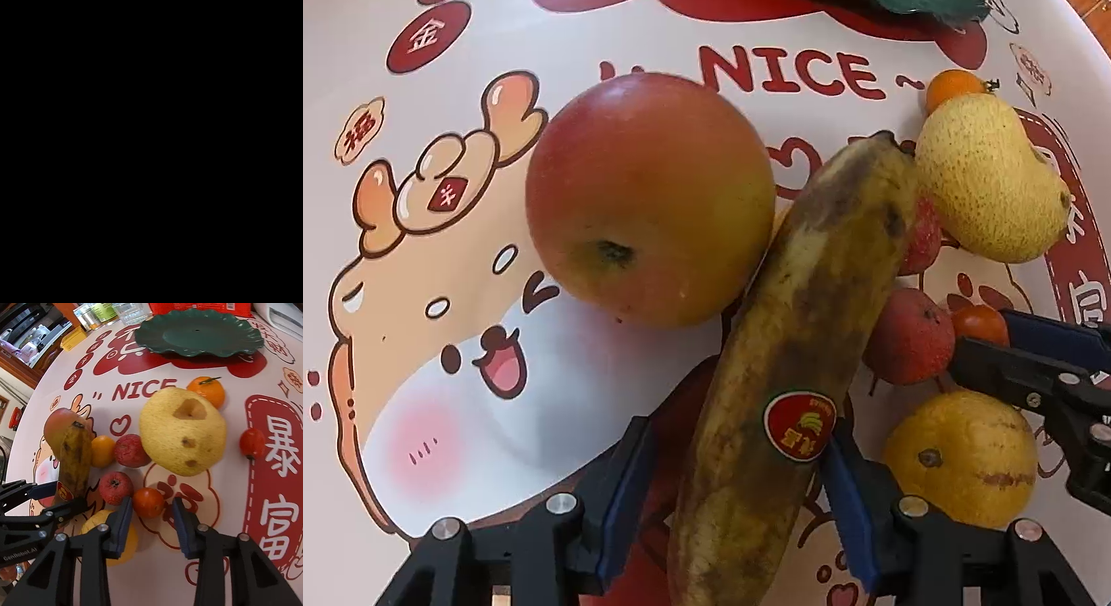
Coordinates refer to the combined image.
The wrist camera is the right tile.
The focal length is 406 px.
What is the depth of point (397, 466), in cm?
10.6
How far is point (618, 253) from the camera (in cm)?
9.0
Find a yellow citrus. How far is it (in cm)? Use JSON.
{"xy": [962, 460], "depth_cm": 10.1}
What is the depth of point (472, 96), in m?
0.131
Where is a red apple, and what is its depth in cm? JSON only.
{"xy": [648, 203], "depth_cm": 8.1}
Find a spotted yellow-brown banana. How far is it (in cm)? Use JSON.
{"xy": [792, 341], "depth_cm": 9.3}
